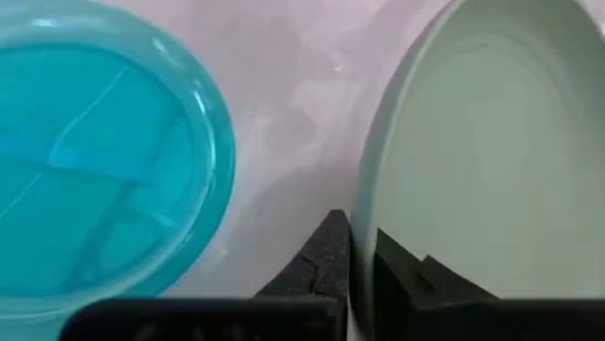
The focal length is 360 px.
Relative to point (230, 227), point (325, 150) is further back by 3 centimeters.
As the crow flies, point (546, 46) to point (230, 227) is 17 centimeters.
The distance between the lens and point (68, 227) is 16 centimeters.
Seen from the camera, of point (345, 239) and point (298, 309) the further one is point (345, 239).
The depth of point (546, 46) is 15 centimeters.
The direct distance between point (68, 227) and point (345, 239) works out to 13 centimeters.
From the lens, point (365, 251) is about 8 centimeters away.
